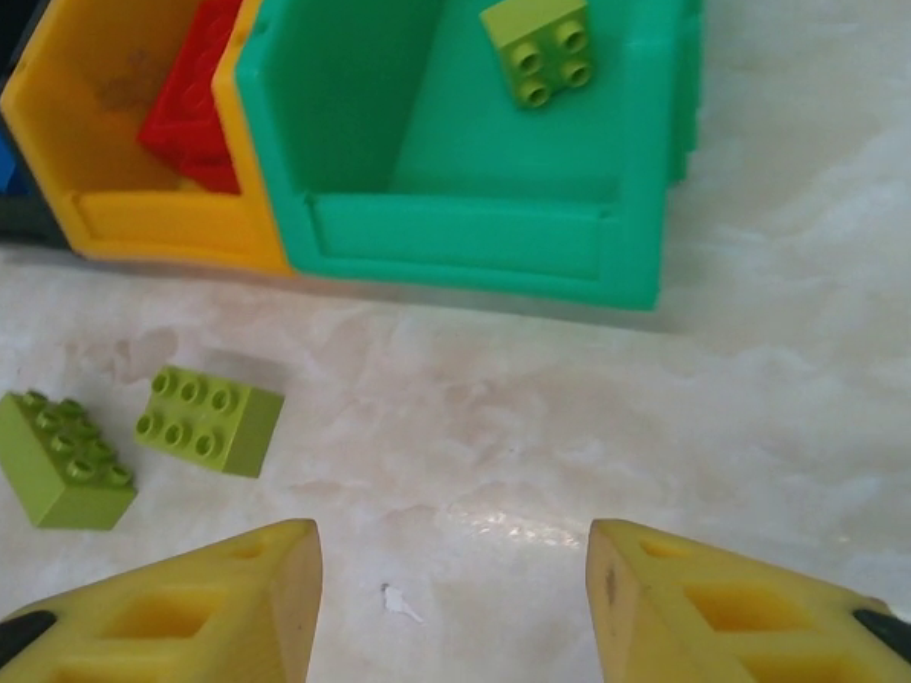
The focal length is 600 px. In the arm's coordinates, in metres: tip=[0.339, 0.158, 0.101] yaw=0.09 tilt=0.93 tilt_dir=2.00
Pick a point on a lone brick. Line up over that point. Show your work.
Lone brick: at (543, 38)
Going straight down, the gripper lands at: (583, 561)
Gap right in the image ~ 0.010 m (measured parallel to the ground, though from here the point appears left of the landing spot)
Gap up in the image ~ 0.160 m
Image right, in the arm's axes = (cos(yaw), sin(yaw)) = (cos(0.09), sin(0.09)) = (0.996, 0.090)
Image up, in the arm's axes = (-sin(yaw), cos(yaw)) = (-0.090, 0.996)
Move = gap right * image right + gap up * image up = 0.010 * (0.996, 0.090) + 0.160 * (-0.090, 0.996) = (-0.004, 0.160) m
Target = tip + move = (0.339, 0.158) + (-0.004, 0.160) = (0.335, 0.318) m
Length of the move = sqrt((-0.004)**2 + 0.160**2) = 0.160 m
Already lined up (within 0.02 m)? 0.160 >= 0.02, so no
